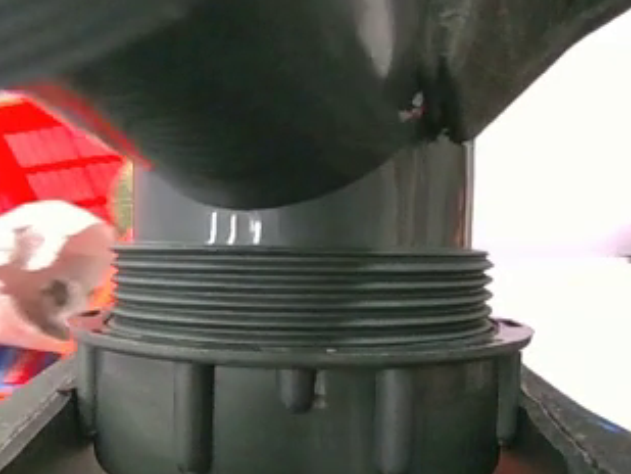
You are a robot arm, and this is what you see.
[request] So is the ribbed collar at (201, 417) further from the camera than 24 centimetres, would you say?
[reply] nope
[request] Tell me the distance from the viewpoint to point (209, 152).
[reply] roughly 9.4 centimetres
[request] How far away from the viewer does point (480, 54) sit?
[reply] roughly 9.8 centimetres
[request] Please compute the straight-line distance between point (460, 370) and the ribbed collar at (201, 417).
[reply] roughly 3.3 centimetres
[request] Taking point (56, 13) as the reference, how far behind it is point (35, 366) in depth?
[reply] roughly 68.8 centimetres
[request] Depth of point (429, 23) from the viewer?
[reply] roughly 10.1 centimetres
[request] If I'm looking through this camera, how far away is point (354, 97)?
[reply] roughly 9.5 centimetres
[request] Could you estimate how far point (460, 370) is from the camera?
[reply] roughly 10.2 centimetres
